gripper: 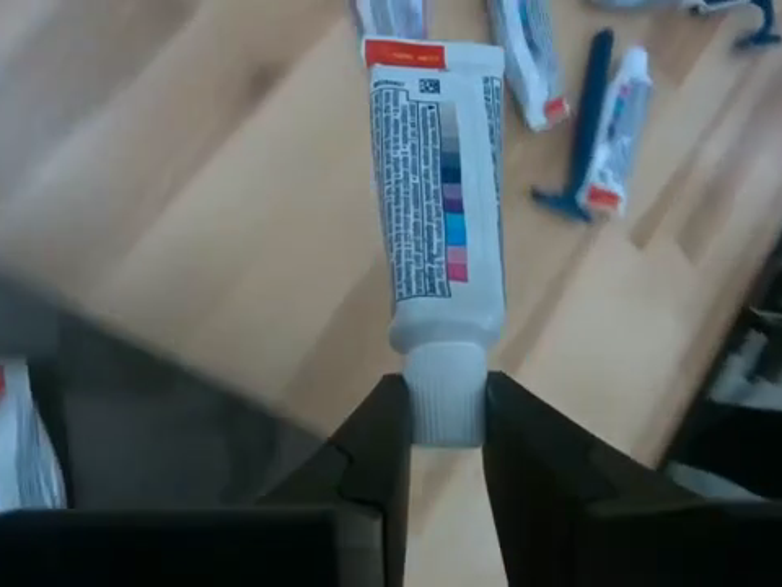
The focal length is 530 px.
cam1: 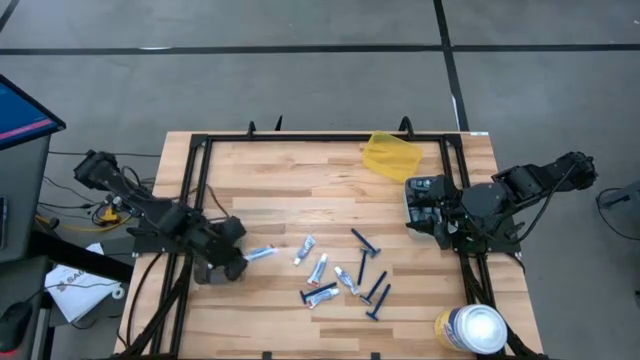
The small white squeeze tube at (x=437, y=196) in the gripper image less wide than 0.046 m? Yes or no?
Yes.
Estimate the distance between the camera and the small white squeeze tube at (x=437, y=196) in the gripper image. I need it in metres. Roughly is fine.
0.13
